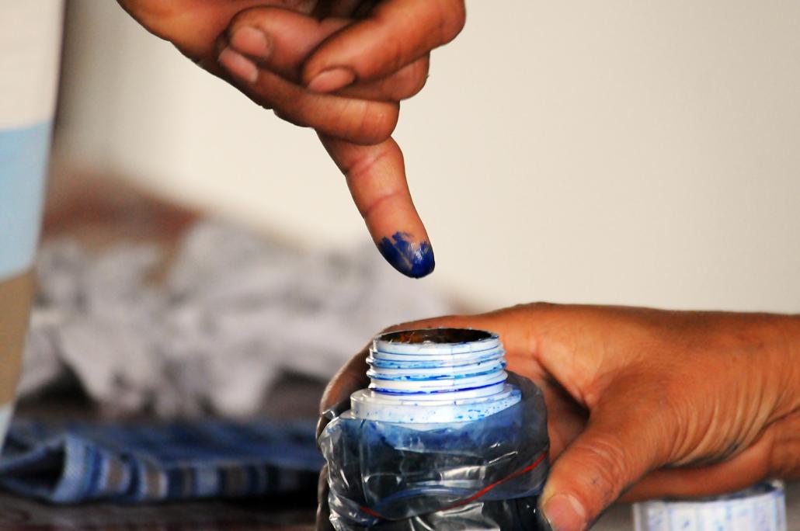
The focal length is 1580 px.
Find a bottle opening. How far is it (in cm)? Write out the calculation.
Pixel: (435, 377)
Edges: (352, 395), (504, 371)
Size in the image = sqrt((504 - 352)**2 + (395 - 371)**2) = 154 px
Physical size ~ 5.0 cm
Depth = focal length * physical size / size in the image = 1580 * 5.0 / 154 = 51.3 cm
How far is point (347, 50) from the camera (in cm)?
49.6
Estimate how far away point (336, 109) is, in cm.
53.2
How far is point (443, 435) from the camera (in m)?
0.503
